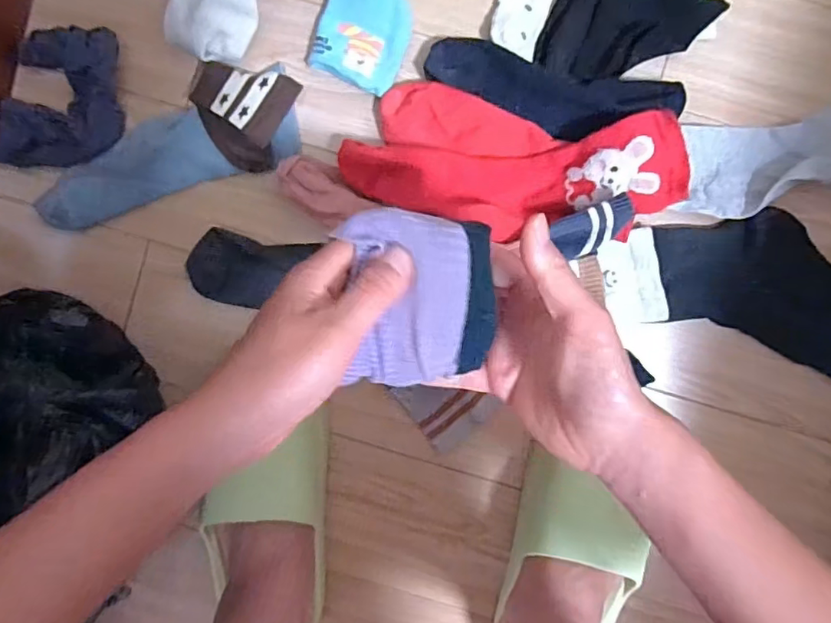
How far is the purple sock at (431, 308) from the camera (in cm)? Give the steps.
Edge pixels: (396, 208), (396, 387)
Real size ≈ 9.6 cm
Size in pixels = 387 − 208 = 179 px
Focal length ≈ 540 px
Depth = focal length × real size / size in pixels = 540 × 9.6 / 179 = 29.0 cm
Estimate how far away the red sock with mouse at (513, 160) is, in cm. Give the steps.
Edge pixels: (339, 146), (689, 192)
Real size ≈ 29.8 cm
Size in pixels = √((689 − 339)² + (192 − 146)²) = 353 px
Depth = focal length × real size / size in pixels = 540 × 29.8 / 353 = 45.6 cm
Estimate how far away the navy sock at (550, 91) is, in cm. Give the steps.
Edge pixels: (423, 60), (678, 116)
Real size ≈ 22.4 cm
Size in pixels = √((678 − 423)² + (116 − 60)²) = 261 px
Depth = focal length × real size / size in pixels = 540 × 22.4 / 261 = 46.3 cm
